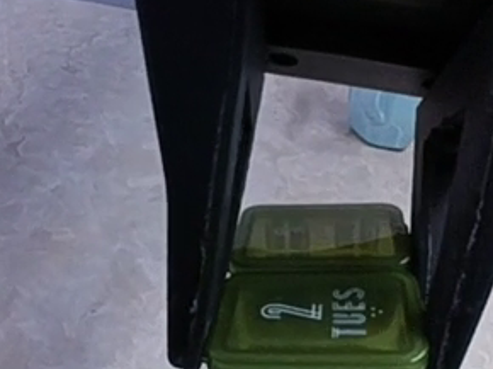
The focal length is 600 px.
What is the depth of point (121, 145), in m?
0.464
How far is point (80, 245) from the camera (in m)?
0.368
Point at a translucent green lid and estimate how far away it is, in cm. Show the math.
Location: (283, 320)
Opposite edges: (216, 322), (420, 321)
Span in pixels = √((420 − 216)² + (322 − 321)²) = 204 px
Real span ≈ 3.7 cm
Distance from the camera = focal length × real span ÷ span in pixels = 600 × 3.7 ÷ 204 = 10.9 cm
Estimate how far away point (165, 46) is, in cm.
9.8
